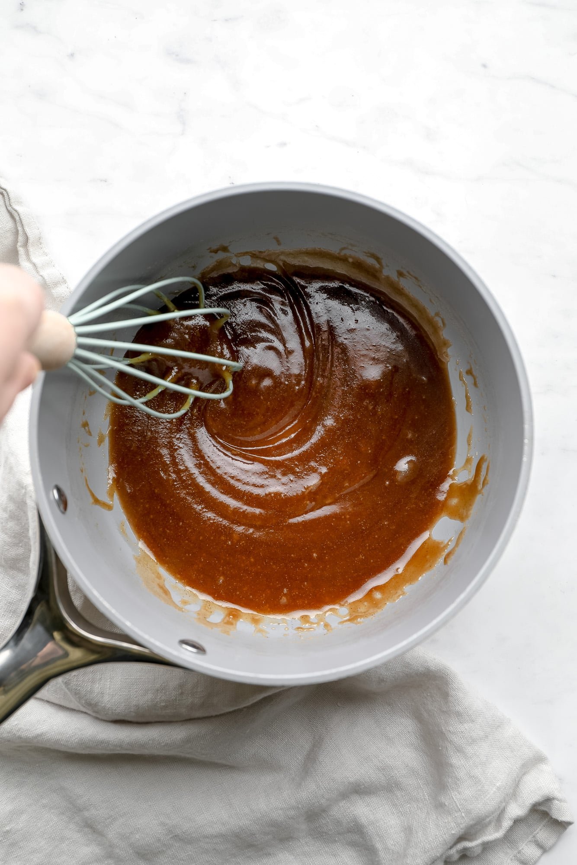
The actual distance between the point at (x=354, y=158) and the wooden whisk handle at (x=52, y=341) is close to 211 mm.
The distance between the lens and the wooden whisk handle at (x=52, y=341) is 373 mm.
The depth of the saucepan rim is 419 mm.
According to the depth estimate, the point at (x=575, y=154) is 515 mm from the camera.
